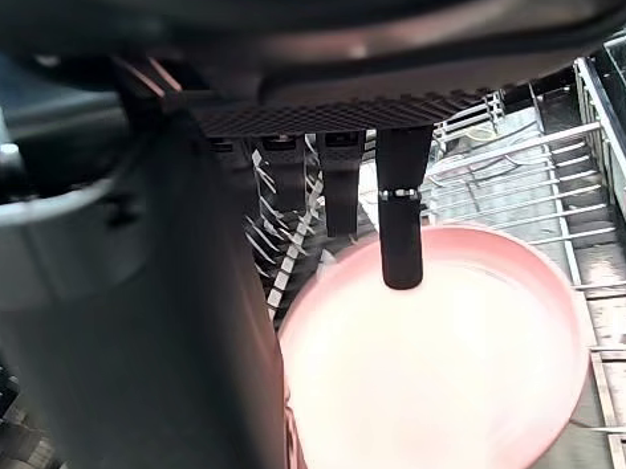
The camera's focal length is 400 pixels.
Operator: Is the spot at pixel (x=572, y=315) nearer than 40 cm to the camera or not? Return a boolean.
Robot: true
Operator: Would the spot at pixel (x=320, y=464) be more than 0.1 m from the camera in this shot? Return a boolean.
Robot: true
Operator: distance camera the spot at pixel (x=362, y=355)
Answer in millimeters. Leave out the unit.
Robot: 292
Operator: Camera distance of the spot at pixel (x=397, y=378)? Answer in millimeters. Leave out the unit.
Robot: 268
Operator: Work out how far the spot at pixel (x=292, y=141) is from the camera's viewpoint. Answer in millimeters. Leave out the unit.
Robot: 128
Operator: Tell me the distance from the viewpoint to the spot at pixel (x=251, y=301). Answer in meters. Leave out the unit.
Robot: 0.071
